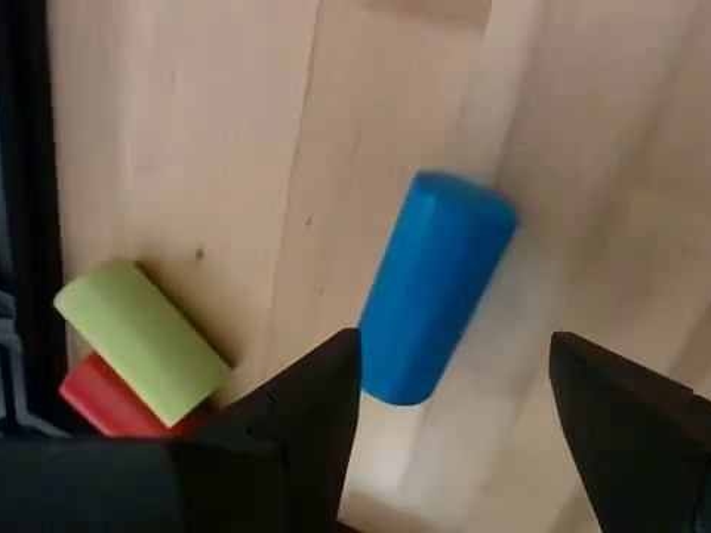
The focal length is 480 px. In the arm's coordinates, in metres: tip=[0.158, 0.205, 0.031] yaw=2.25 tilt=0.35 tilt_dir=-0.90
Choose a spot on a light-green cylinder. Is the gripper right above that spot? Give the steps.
Light-green cylinder: at (145, 341)
Spot straight below the gripper: (466, 318)
Offset right in the image ≈ -0.115 m
Offset up in the image ≈ -0.027 m
Image right, in the arm's axes = (cos(yaw), sin(yaw)) = (cos(2.25), sin(2.25)) = (-0.628, 0.778)
Image up, in the arm's axes = (-sin(yaw), cos(yaw)) = (-0.778, -0.628)
Move = offset right × image right + offset up × image up = -0.115 × (-0.628, 0.778) + (-0.027) × (-0.778, -0.628) = (0.093, -0.073) m
Target = tip + move = (0.158, 0.205) + (0.093, -0.073) = (0.251, 0.132) m
Distance to move = √(0.093² + (-0.073)²) = 0.118 m
Lined up (within 0.02 m)? 0.118 ≥ 0.02, so no
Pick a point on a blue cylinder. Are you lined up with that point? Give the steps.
Blue cylinder: at (433, 289)
Spot straight below the gripper: (466, 318)
Offset right in the image ≈ -0.008 m
Offset up in the image ≈ 0.009 m
Image right, in the arm's axes = (cos(yaw), sin(yaw)) = (cos(2.25), sin(2.25)) = (-0.628, 0.778)
Image up, in the arm's axes = (-sin(yaw), cos(yaw)) = (-0.778, -0.628)
Move = offset right × image right + offset up × image up = -0.008 × (-0.628, 0.778) + 0.009 × (-0.778, -0.628) = (-0.002, -0.012) m
Target = tip + move = (0.158, 0.205) + (-0.002, -0.012) = (0.156, 0.193) m
Distance to move = √((-0.002)² + (-0.012)²) = 0.012 m
Lined up (within 0.02 m)? 0.012 < 0.02, so yes
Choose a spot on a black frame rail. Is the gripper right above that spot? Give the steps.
Black frame rail: at (12, 222)
Spot straight below the gripper: (466, 318)
Offset right in the image ≈ -0.172 m
Offset up in the image ≈ 0.013 m
Image right, in the arm's axes = (cos(yaw), sin(yaw)) = (cos(2.25), sin(2.25)) = (-0.628, 0.778)
Image up, in the arm's axes = (-sin(yaw), cos(yaw)) = (-0.778, -0.628)
Move = offset right × image right + offset up × image up = -0.172 × (-0.628, 0.778) + 0.013 × (-0.778, -0.628) = (0.098, -0.142) m
Target = tip + move = (0.158, 0.205) + (0.098, -0.142) = (0.256, 0.063) m
Distance to move = √(0.098² + (-0.142)²) = 0.173 m
Lined up (within 0.02 m)? 0.173 ≥ 0.02, so no
